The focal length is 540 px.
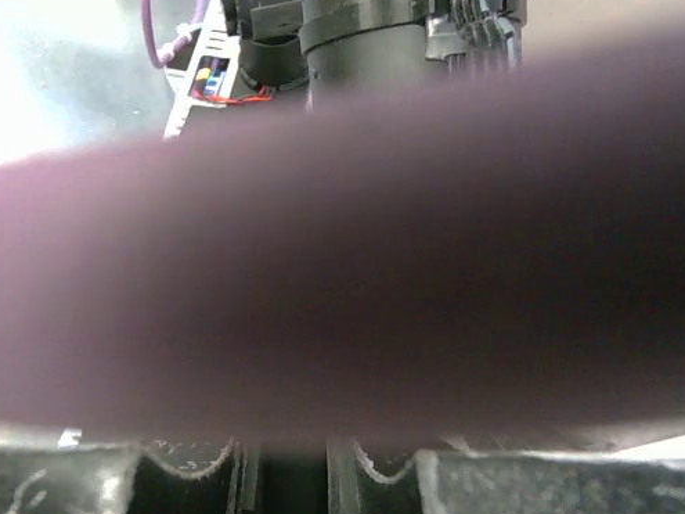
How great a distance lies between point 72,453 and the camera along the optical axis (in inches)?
1.30

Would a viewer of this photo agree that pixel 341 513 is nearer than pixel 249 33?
Yes

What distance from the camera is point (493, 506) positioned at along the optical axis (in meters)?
0.032

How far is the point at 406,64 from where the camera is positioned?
0.129 m

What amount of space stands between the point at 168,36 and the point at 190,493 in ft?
1.864

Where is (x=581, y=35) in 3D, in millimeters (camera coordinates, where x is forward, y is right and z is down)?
(556, 238, -221)

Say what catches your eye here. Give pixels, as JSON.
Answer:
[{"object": "blurred purple cable", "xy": [314, 268]}]

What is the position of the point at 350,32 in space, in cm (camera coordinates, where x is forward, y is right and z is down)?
(13.1, 0.2, -5.4)

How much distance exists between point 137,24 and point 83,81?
3.24 inches

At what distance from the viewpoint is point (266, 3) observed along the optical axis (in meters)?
0.391

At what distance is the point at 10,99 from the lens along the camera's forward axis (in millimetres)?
486

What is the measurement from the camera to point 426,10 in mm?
126

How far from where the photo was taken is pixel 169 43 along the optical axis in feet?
1.687

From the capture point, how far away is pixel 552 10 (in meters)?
0.567

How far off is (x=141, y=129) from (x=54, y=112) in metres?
0.084

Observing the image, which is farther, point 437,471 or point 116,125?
point 116,125

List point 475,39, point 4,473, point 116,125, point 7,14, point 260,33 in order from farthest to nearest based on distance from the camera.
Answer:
1. point 7,14
2. point 116,125
3. point 260,33
4. point 475,39
5. point 4,473

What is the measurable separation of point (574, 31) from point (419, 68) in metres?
0.512
